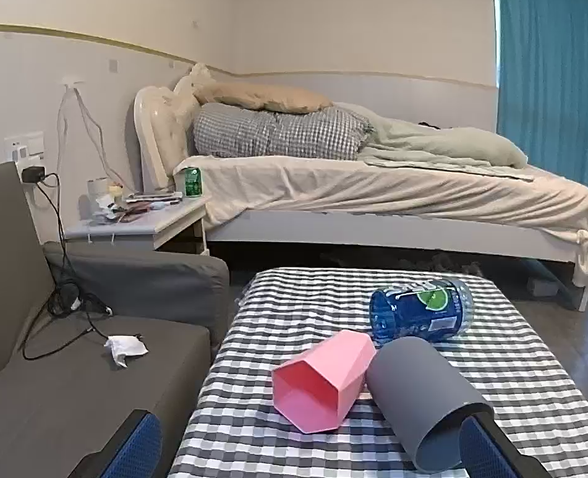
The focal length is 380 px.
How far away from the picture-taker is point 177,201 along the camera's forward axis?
137.7 centimetres

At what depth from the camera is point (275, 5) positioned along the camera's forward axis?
2.665 meters

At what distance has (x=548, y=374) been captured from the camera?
1.088 ft

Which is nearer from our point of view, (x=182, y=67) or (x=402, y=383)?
(x=402, y=383)

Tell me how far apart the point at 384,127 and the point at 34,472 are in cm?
210.9

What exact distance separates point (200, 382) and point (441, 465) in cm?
65.7

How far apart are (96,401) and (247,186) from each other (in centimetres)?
113.6

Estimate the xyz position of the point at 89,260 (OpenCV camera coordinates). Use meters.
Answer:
(-0.532, 0.035, 0.894)

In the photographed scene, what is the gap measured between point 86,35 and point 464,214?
5.455ft

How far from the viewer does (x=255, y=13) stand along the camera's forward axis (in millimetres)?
2699

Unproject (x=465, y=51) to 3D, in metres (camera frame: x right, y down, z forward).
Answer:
(1.324, -1.576, 2.583)

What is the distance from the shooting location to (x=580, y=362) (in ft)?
3.594

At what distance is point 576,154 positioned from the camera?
260.7 cm

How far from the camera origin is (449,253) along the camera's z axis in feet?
5.736

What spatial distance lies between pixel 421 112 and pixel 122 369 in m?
2.776

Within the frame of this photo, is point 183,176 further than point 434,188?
Yes

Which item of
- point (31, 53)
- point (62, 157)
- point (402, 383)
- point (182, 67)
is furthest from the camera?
point (182, 67)

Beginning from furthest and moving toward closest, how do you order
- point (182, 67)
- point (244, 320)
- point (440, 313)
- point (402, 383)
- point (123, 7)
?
point (182, 67)
point (123, 7)
point (244, 320)
point (440, 313)
point (402, 383)

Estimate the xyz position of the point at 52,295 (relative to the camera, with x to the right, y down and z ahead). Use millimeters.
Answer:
(-659, 125, 883)

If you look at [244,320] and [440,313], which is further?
[244,320]

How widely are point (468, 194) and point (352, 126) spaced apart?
604mm

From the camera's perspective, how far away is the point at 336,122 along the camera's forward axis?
168.7 centimetres

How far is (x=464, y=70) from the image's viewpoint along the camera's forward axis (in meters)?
2.625
